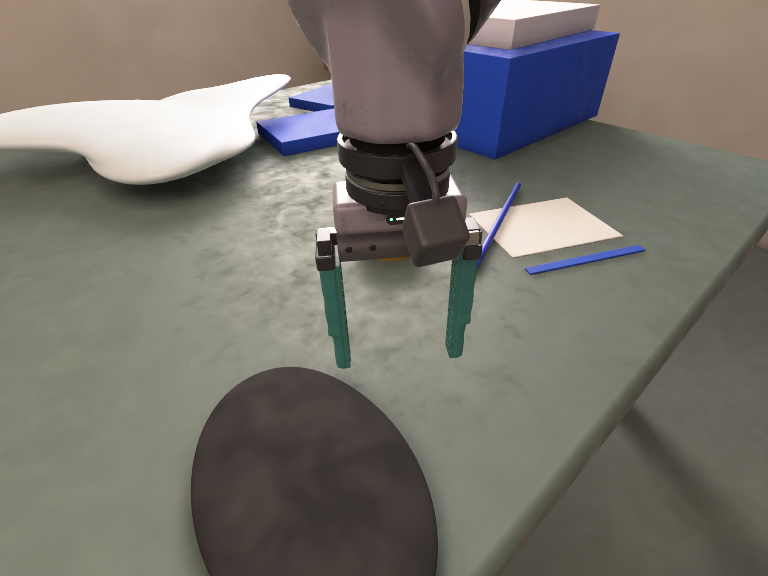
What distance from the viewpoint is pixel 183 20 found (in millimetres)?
2265

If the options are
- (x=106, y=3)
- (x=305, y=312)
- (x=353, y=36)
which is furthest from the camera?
(x=106, y=3)

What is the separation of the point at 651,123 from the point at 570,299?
2199 millimetres

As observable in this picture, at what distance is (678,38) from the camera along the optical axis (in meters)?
2.068

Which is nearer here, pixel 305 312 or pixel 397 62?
pixel 397 62

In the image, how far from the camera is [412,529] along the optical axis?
0.361 m

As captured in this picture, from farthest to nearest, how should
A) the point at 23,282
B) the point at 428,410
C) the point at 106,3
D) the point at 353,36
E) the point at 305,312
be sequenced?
1. the point at 106,3
2. the point at 23,282
3. the point at 305,312
4. the point at 428,410
5. the point at 353,36

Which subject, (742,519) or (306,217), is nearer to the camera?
(306,217)

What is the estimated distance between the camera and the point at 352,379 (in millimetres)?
514

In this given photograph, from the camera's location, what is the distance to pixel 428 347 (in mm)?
555

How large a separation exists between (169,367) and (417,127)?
1.485ft

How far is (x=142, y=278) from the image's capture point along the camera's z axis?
677 millimetres

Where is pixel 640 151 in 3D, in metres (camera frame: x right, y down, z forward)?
(0.640, -0.341, 1.094)

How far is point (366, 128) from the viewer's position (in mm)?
221

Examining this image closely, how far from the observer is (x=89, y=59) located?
2.076 m

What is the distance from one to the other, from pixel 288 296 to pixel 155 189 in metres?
0.507

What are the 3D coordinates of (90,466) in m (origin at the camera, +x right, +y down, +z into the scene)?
(-0.287, 0.175, 0.428)

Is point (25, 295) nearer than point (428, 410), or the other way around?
point (428, 410)

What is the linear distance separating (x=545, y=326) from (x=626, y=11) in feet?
7.713

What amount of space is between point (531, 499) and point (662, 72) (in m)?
2.503

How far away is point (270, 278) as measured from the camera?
67.5 cm

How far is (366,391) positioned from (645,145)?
1053mm

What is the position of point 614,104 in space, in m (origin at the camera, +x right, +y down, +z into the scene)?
(1.256, -1.000, 2.388)
